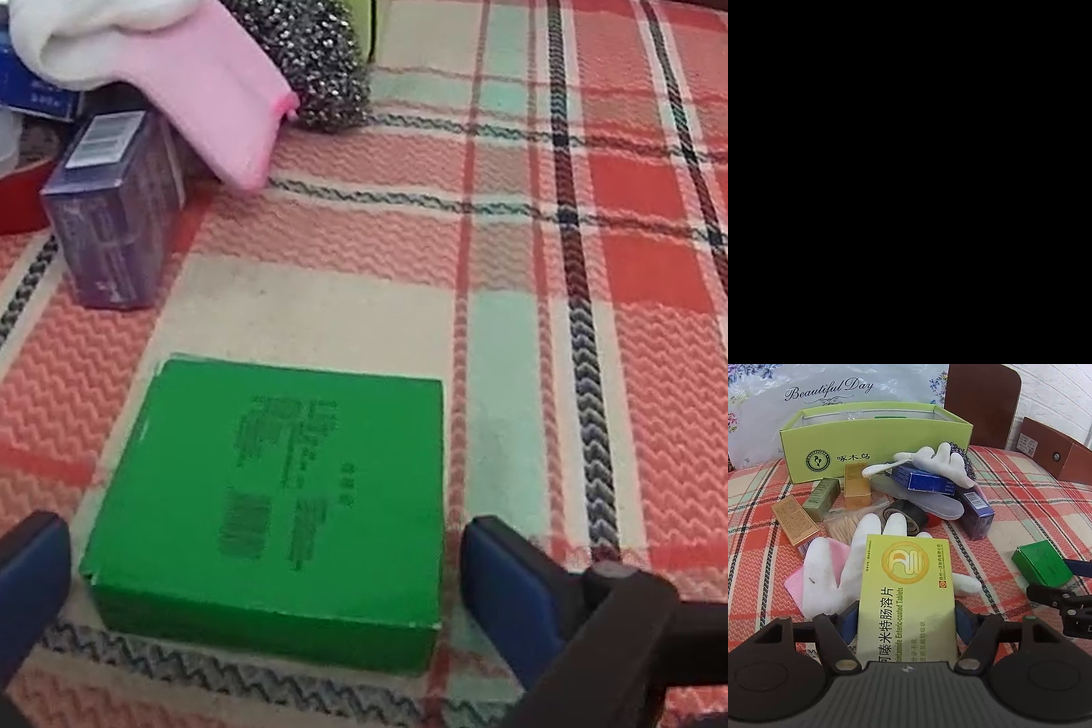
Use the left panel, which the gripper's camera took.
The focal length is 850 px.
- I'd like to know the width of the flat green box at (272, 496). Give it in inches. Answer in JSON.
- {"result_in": 2.2}
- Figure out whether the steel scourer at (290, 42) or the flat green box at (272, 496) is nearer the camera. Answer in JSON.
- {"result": "flat green box"}
